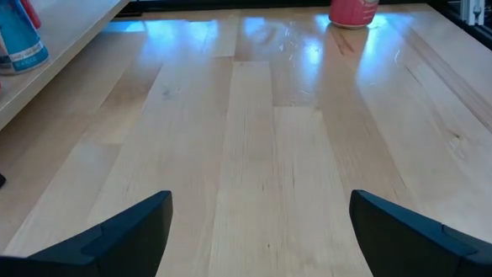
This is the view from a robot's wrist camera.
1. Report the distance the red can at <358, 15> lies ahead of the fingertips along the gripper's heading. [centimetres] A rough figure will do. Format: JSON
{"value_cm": 33}
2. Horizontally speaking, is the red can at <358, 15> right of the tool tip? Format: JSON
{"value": true}
